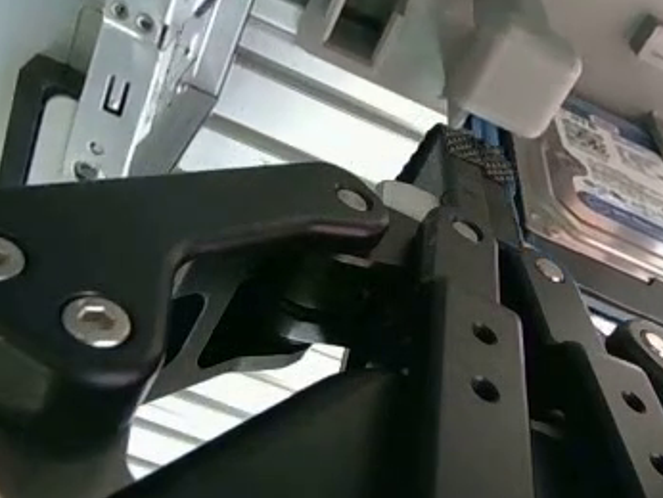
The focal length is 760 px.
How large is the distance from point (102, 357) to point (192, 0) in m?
0.152

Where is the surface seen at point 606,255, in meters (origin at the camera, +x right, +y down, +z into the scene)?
(0.087, 0.002, 0.235)

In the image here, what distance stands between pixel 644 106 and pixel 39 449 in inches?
13.41

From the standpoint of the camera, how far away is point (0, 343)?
0.226 ft

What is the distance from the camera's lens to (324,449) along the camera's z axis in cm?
7.7

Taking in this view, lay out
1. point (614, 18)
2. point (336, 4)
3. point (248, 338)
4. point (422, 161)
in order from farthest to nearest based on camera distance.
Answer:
point (614, 18) → point (336, 4) → point (422, 161) → point (248, 338)

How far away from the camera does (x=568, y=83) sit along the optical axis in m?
0.212

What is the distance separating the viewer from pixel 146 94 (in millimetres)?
202

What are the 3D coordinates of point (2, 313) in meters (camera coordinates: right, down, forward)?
(-0.029, 0.006, 0.071)

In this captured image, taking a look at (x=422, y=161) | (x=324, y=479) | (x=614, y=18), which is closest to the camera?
(x=324, y=479)

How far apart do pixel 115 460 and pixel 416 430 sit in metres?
0.029

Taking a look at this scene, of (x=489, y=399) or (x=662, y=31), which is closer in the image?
(x=489, y=399)

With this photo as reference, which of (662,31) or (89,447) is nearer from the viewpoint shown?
(89,447)

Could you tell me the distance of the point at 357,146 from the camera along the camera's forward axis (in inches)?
15.51

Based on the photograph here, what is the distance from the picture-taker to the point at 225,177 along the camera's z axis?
0.329 feet

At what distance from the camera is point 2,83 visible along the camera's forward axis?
22.0 cm

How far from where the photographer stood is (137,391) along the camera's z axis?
2.88 inches

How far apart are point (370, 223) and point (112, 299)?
0.043 metres

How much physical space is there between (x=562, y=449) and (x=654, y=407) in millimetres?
13

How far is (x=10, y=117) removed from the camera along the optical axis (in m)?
0.214

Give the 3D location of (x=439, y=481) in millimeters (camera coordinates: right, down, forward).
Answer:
(10, 21, 67)

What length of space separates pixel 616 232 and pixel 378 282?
0.164 metres

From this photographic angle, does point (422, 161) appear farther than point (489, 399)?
Yes
